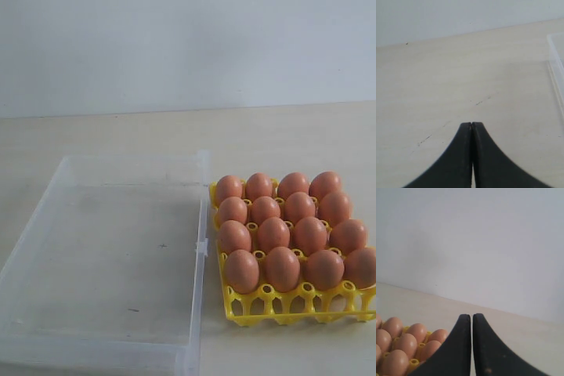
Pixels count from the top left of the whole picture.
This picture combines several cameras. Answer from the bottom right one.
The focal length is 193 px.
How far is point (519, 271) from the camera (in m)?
0.673
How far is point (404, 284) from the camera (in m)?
0.723
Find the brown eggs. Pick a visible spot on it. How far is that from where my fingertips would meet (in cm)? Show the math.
Where the fingertips would meet: at (471, 329), depth ≈ 12.0 cm
Brown eggs: at (405, 344), depth ≈ 34.8 cm
Forward = object depth - fingertip depth = 34.8 - 12.0 = 22.8 cm
Right of the fingertips ≈ -11.6 cm
Down from the fingertips ≈ 9.1 cm
Total distance = √(forward² + right² + down²) = √(22.8² + (-11.6)² + 9.1²) = 27.2 cm
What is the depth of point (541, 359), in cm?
50.9
